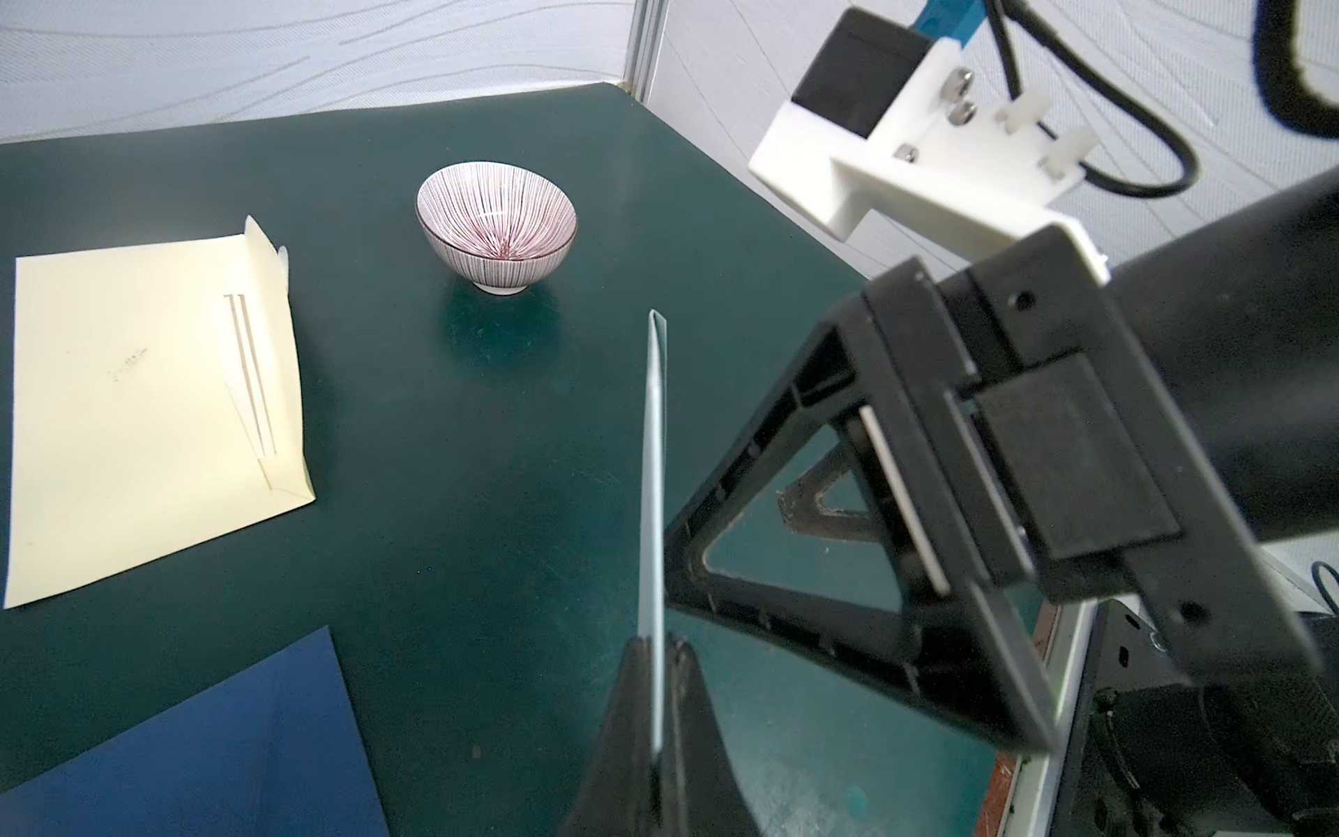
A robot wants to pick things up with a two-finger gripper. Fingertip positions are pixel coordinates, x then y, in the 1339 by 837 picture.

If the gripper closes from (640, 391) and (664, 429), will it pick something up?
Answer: No

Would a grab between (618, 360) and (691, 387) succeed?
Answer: Yes

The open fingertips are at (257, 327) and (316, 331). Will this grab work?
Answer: Yes

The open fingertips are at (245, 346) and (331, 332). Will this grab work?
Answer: Yes

